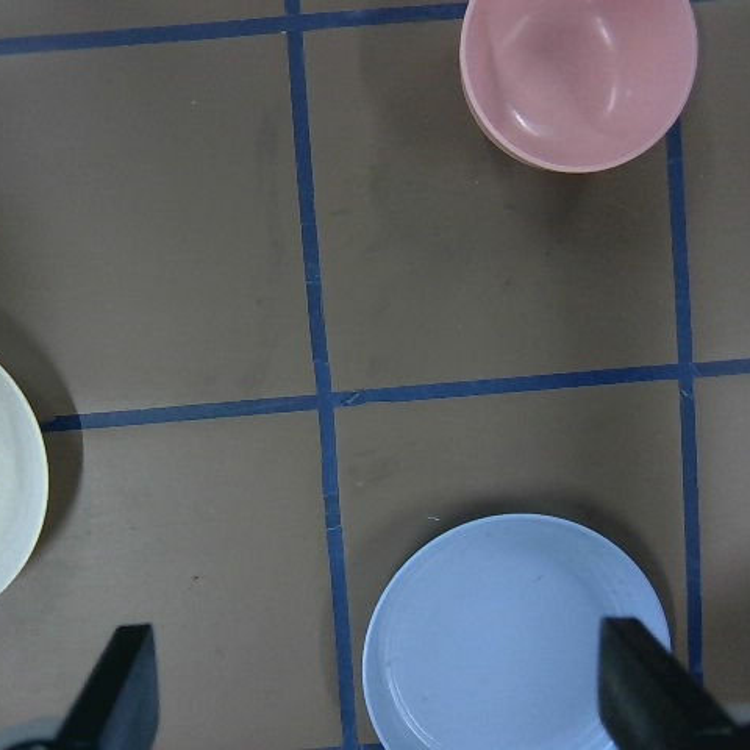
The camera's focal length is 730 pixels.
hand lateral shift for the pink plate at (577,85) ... Right by 14.9 centimetres.
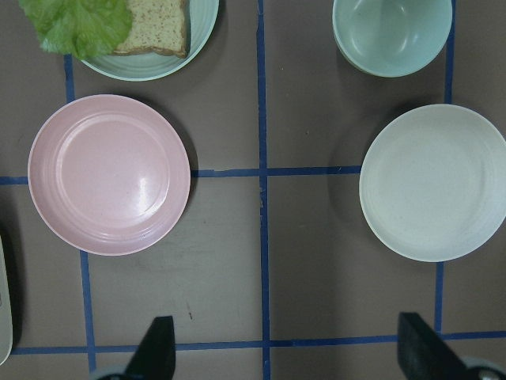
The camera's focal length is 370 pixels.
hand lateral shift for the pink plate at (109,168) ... Left by 20.3 centimetres.
